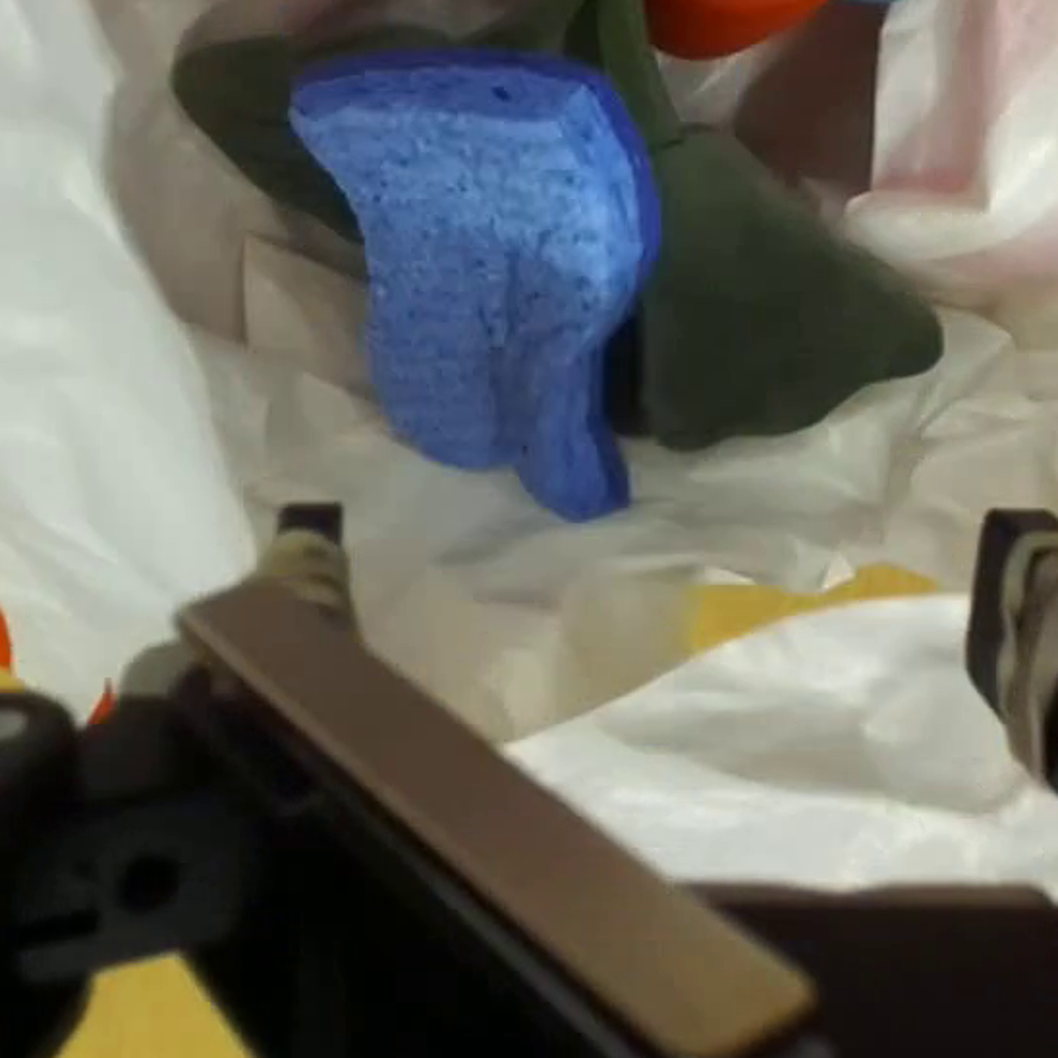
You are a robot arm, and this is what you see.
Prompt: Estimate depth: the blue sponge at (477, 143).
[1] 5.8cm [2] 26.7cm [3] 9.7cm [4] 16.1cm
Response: 2

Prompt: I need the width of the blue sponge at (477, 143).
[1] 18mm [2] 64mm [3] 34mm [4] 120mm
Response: 2

